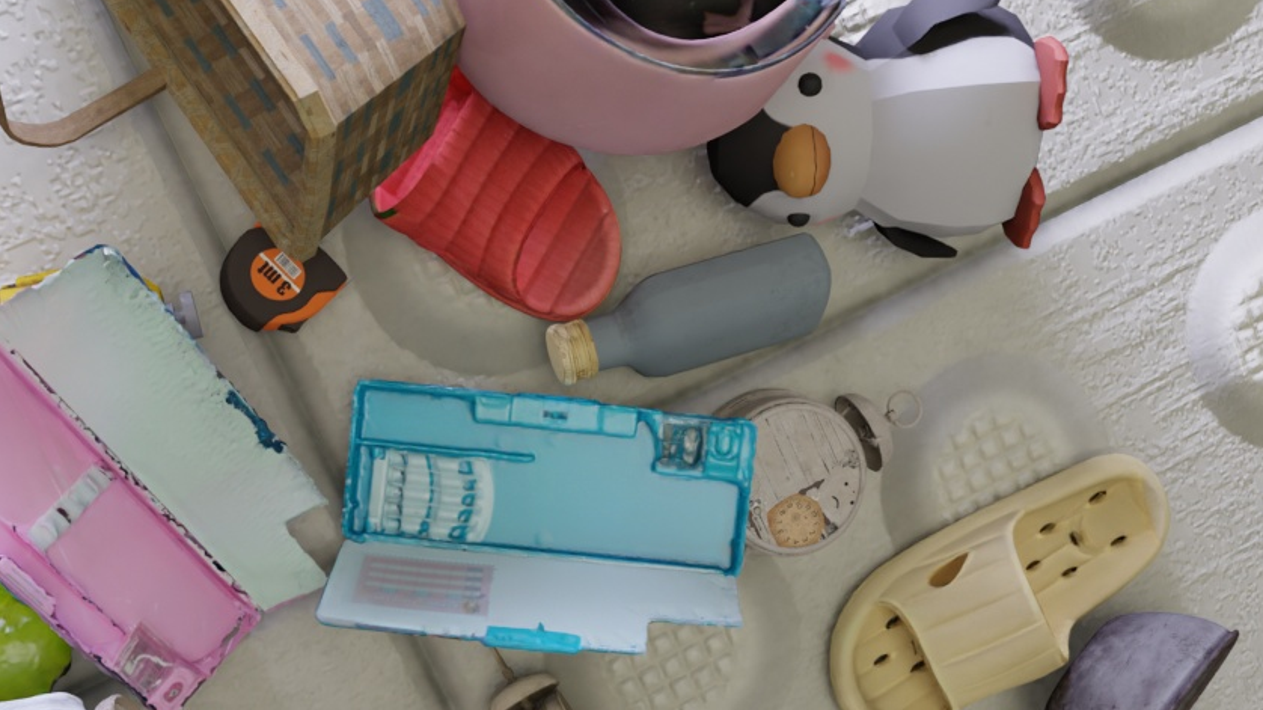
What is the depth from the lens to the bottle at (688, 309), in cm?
79.9
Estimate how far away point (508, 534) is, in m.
0.725
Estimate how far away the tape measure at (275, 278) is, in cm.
75.9
